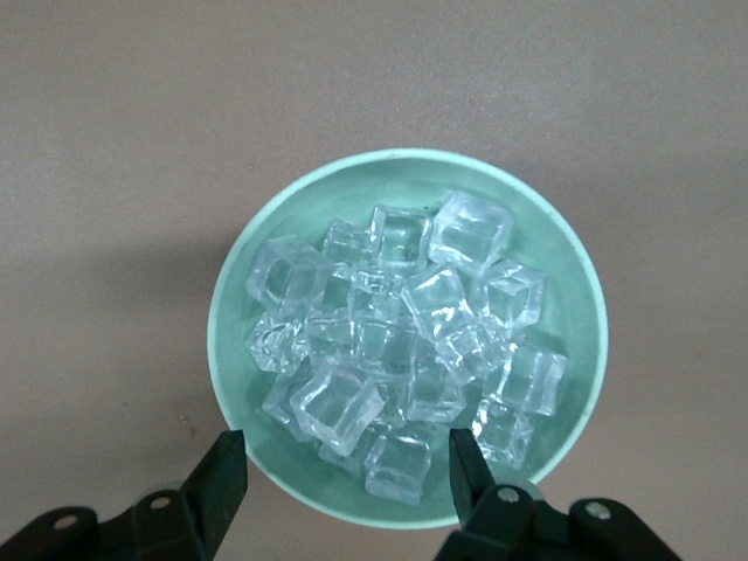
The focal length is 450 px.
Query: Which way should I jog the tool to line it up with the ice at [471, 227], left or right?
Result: right
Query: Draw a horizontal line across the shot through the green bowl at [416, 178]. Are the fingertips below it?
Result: yes
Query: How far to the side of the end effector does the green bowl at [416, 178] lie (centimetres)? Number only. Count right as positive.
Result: +2.4
